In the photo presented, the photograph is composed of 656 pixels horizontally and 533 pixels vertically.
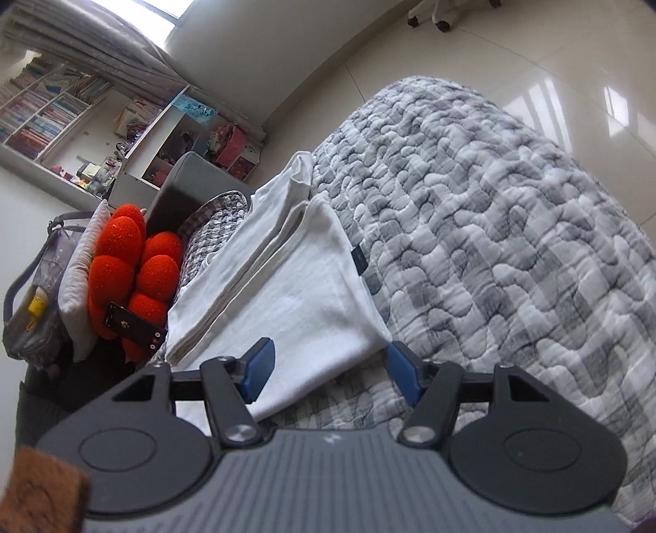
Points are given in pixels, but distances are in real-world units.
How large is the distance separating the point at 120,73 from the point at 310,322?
2.260 m

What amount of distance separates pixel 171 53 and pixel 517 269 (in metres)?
2.342

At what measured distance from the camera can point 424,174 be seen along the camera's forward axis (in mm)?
222

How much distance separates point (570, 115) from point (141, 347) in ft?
4.028

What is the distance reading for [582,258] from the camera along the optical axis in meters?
0.117

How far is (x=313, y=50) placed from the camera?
1.638m

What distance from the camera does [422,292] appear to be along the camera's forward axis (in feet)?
0.594

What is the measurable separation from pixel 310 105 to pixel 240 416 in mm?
1985

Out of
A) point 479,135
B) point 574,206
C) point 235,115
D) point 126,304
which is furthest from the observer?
point 235,115

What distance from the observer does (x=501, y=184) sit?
16.7 centimetres

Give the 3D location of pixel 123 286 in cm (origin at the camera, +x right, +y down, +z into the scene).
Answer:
(-49.2, 3.4, 60.7)

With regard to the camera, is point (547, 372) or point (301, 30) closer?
point (547, 372)

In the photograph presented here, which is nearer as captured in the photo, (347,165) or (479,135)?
(479,135)

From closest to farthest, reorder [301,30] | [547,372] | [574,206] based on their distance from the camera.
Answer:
[547,372], [574,206], [301,30]

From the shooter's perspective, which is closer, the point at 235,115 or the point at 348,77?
the point at 348,77

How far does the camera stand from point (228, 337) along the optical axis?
1.109 feet

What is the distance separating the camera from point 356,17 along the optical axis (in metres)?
1.454

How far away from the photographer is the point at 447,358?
0.499 ft

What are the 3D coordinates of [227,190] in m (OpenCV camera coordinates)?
(-0.301, -0.241, 0.842)

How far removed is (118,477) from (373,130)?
325 millimetres

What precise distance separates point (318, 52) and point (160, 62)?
1.066m

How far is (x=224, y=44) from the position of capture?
151.8cm

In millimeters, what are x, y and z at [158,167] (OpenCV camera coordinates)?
(-1046, -638, 1567)
